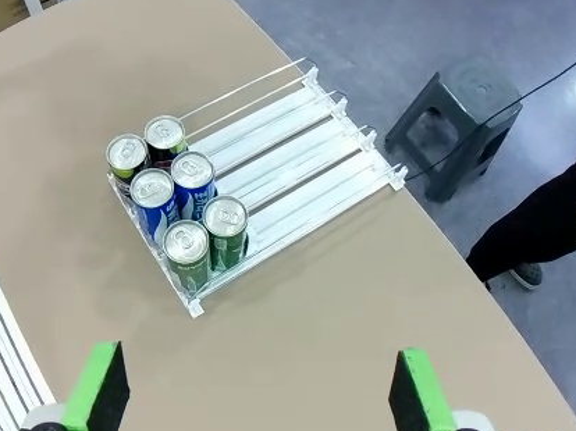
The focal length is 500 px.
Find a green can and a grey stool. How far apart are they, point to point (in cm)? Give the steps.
Green can: pixel (226, 216), depth ≈ 56.4 cm
Grey stool: pixel (469, 93), depth ≈ 145.2 cm
Offset in the image plane ≈ 82.4 cm
Depth offset = 145.2 - 56.4 = 88.8 cm
Straight-line distance = √(offset in the image plane² + depth offset²) = √(82.4² + 88.8²) = 121.1 cm
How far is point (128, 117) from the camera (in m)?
0.781
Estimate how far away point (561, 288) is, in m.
1.667
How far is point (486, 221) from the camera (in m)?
1.761
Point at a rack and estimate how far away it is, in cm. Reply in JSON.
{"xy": [299, 164], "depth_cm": 75.4}
